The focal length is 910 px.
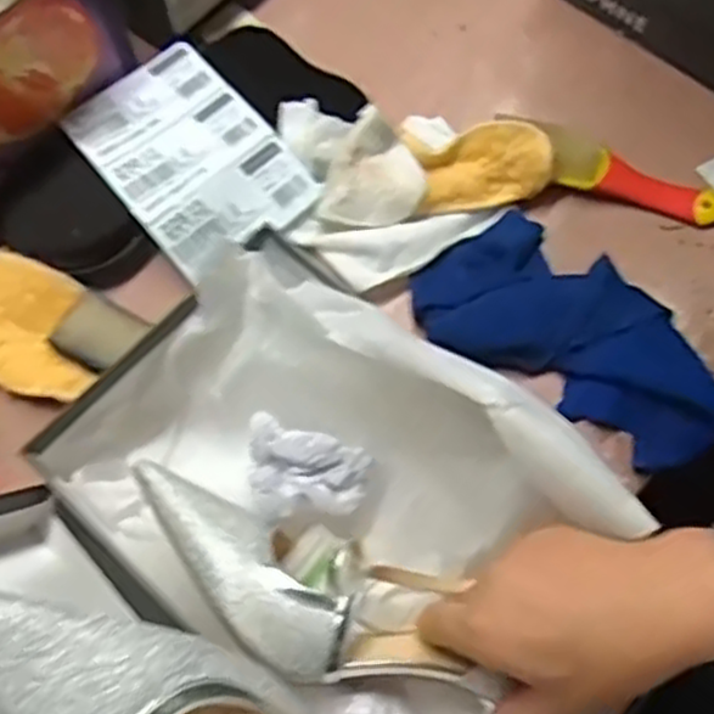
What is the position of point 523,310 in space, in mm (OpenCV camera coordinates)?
(99, -27, 533)

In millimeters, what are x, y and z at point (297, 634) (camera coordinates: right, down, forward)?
(-28, 129, 421)

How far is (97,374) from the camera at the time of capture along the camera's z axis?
552 mm

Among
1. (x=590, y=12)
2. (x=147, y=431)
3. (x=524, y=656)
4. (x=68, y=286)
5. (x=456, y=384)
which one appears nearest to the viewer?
(x=524, y=656)

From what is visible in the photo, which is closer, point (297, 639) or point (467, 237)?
point (297, 639)

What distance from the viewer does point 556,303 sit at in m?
0.538

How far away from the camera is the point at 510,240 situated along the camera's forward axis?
1.870 ft

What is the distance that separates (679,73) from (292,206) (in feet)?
0.918

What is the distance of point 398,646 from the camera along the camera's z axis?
0.457 m

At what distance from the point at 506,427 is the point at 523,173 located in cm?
22.4

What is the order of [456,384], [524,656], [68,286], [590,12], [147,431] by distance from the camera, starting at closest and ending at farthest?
[524,656]
[456,384]
[147,431]
[68,286]
[590,12]

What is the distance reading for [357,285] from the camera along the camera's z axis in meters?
0.571

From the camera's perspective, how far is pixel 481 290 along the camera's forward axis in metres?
0.537

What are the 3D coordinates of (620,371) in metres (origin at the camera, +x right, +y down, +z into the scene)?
(0.153, 0.008, 0.522)

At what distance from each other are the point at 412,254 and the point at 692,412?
194mm

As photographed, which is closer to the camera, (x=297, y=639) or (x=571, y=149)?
(x=297, y=639)

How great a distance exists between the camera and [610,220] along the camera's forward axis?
0.575 metres

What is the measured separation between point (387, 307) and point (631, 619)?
10.75 inches

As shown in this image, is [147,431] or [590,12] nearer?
[147,431]

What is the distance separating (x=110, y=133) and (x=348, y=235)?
0.168 meters

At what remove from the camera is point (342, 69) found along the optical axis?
665 millimetres

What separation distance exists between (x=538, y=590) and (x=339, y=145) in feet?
1.039

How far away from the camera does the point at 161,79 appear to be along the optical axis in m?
0.605
